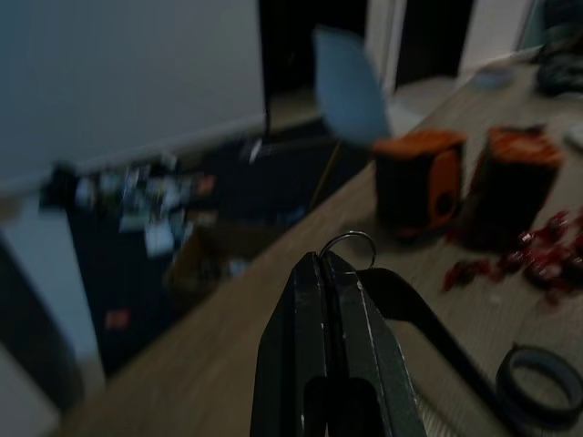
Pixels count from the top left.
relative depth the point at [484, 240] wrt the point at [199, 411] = 11 centimetres
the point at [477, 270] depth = 33 centimetres
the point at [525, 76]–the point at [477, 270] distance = 67 centimetres
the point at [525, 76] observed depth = 79 centimetres
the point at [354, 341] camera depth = 7 centimetres
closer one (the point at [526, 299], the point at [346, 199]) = the point at [526, 299]
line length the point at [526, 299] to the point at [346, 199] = 20 centimetres
